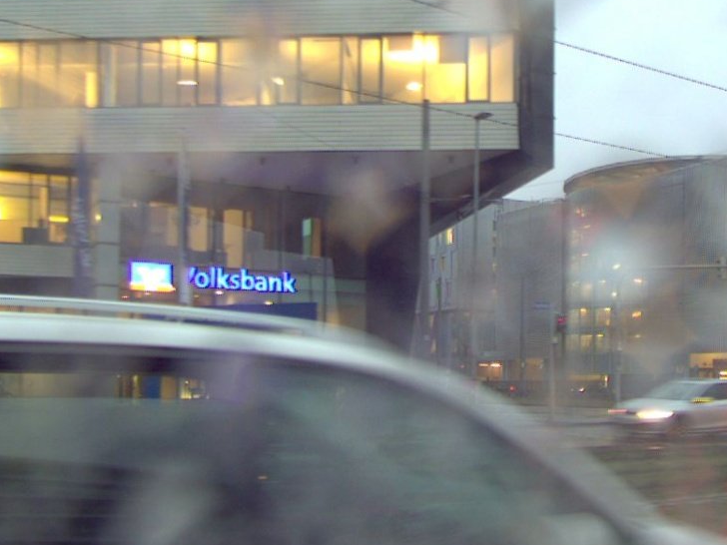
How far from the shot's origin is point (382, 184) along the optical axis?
38783mm

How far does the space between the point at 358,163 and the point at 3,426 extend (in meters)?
33.3

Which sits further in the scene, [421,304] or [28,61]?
[421,304]

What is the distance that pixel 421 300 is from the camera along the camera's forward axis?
1107 inches

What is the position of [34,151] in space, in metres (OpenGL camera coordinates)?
(-11.14, 3.86, -34.09)

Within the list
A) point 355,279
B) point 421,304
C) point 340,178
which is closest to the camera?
point 421,304

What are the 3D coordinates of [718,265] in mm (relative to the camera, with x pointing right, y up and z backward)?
(13617, 237, -37597)

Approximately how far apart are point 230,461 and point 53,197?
35017mm

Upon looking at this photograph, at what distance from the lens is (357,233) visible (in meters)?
42.3

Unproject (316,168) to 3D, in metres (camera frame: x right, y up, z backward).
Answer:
(-1.70, 3.56, -35.97)

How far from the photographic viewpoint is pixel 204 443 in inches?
86.4

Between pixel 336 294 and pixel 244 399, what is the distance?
3798 cm

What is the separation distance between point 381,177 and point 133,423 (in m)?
35.5

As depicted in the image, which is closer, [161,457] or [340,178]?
[161,457]

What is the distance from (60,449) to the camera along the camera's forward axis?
2.12m

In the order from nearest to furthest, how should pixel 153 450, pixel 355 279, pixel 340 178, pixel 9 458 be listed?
pixel 9 458
pixel 153 450
pixel 340 178
pixel 355 279

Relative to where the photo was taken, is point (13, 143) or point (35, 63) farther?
point (13, 143)

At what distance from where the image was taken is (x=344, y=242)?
141 feet

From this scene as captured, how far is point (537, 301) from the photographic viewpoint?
97.1ft

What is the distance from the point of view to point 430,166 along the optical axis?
35.5 metres

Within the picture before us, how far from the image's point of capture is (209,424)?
223 cm

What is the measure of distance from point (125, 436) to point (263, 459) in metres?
0.31

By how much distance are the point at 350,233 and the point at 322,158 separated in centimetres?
803
